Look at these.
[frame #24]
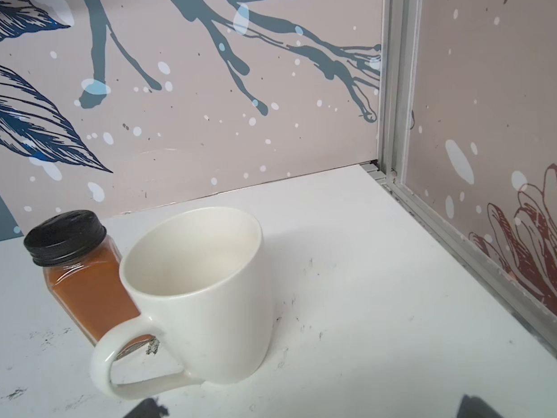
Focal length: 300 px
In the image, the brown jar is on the left.
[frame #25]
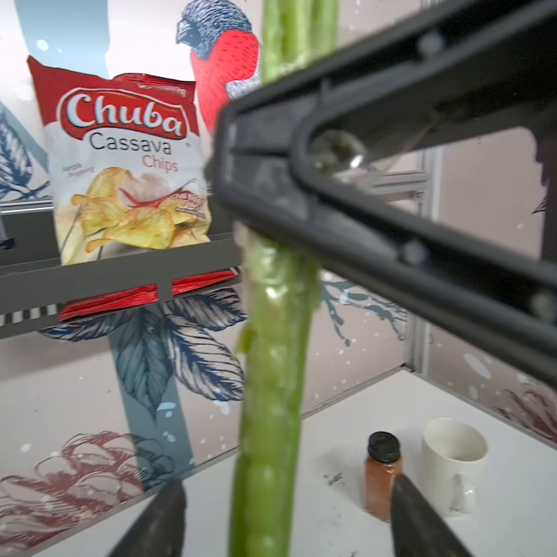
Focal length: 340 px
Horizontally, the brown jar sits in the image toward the right.
